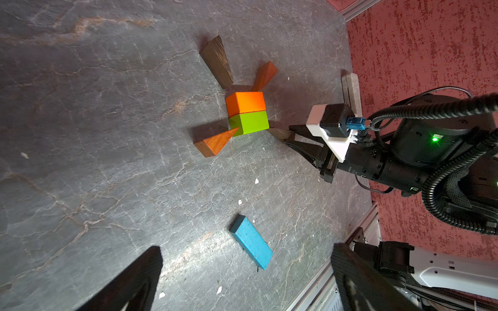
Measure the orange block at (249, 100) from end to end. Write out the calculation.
Actual size ≈ 6.4 cm
Endpoints: (226, 106), (263, 98)
Apparent size = √((263 - 226)² + (106 - 98)²) = 38 px
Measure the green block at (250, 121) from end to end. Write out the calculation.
Actual size ≈ 6.5 cm
Endpoints: (230, 126), (267, 118)
Apparent size = √((267 - 230)² + (126 - 118)²) = 38 px
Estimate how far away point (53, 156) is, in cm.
15.5
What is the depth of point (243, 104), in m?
0.268
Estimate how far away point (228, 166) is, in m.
0.275
